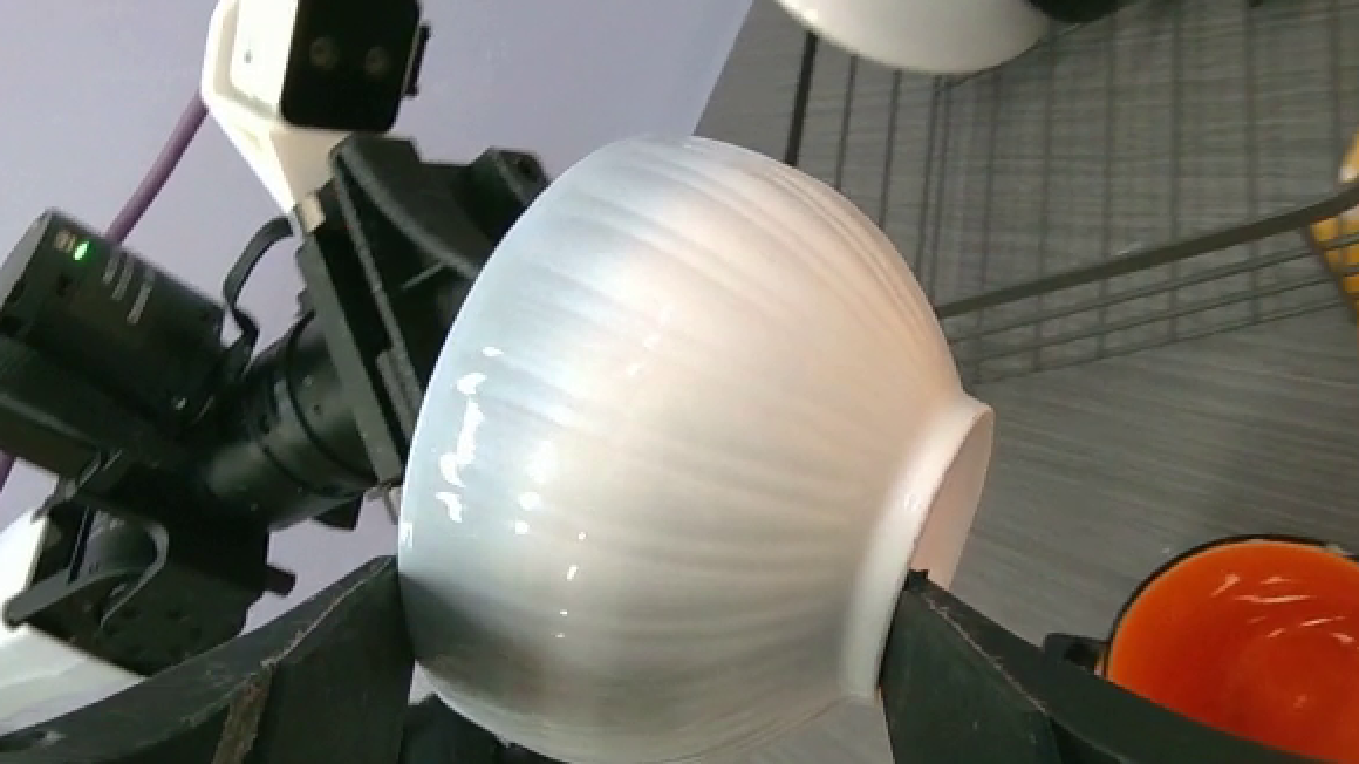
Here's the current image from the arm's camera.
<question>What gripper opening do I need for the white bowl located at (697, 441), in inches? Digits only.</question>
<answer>3.5</answer>
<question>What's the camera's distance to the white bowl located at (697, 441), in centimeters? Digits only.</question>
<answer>12.0</answer>
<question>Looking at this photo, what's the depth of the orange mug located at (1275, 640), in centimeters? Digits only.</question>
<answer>32.7</answer>
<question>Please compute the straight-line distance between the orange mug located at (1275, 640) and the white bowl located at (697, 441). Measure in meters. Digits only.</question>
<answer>0.305</answer>
